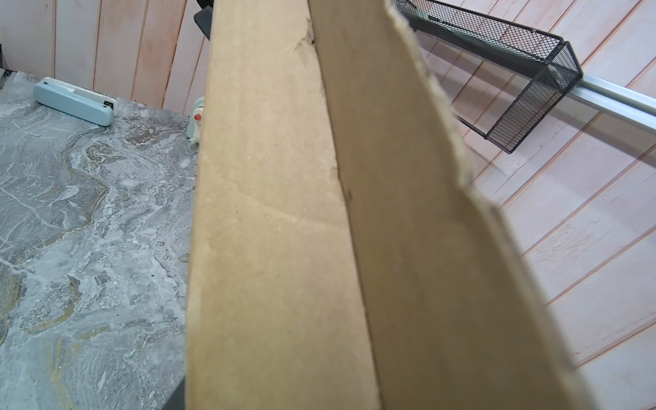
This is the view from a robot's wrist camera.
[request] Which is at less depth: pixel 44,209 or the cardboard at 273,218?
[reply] The cardboard at 273,218.
